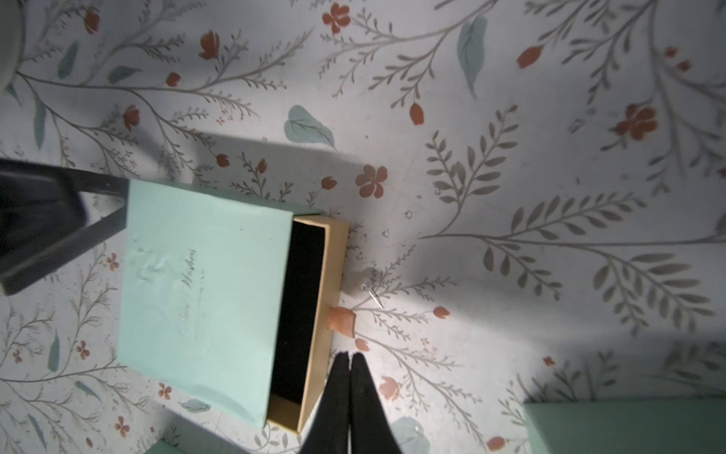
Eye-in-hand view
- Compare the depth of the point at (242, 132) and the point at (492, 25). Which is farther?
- the point at (242, 132)
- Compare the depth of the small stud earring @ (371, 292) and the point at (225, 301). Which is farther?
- the small stud earring @ (371, 292)
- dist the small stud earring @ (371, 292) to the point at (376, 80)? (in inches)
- approximately 4.0 inches
